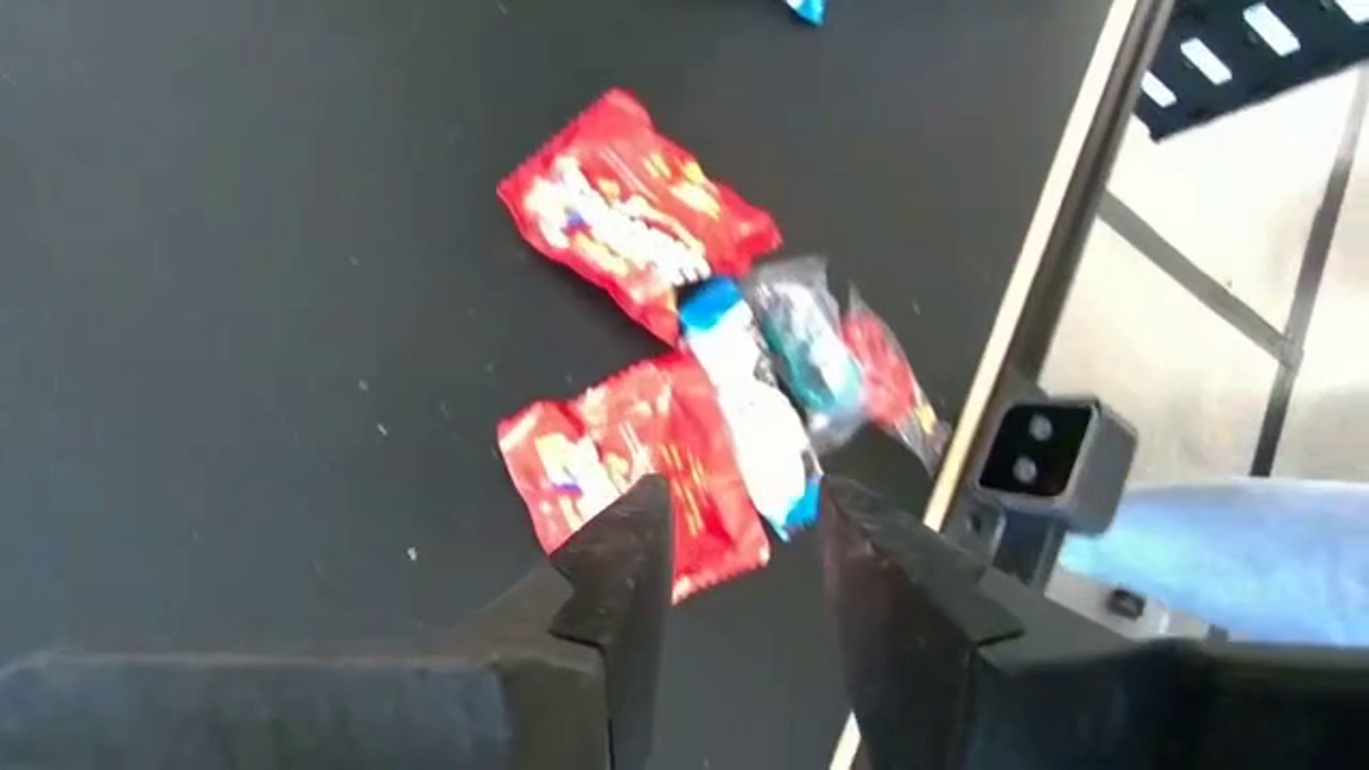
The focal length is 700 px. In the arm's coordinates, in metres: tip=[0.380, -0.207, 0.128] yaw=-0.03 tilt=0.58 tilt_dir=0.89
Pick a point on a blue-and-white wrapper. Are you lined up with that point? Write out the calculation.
Blue-and-white wrapper: at (749, 418)
Spot straight below the gripper: (581, 486)
Gap right in the picture ≈ 0.057 m
Gap up in the picture ≈ 0.024 m
Picture right, in the arm's axes = (cos(yaw), sin(yaw)) = (cos(-0.03), sin(-0.03)) = (1.000, -0.030)
Picture up, in the arm's axes = (-sin(yaw), cos(yaw)) = (0.030, 1.000)
Move = gap right · picture right + gap up · picture up = 0.057 · (1.000, -0.030) + 0.024 · (0.030, 1.000) = (0.058, 0.022) m
New position = tip + move = (0.380, -0.207) + (0.058, 0.022) = (0.438, -0.185) m
Length of the move = √(0.058² + 0.022²) = 0.062 m
Lined up (within 0.02 m)? 0.062 ≥ 0.02, so no
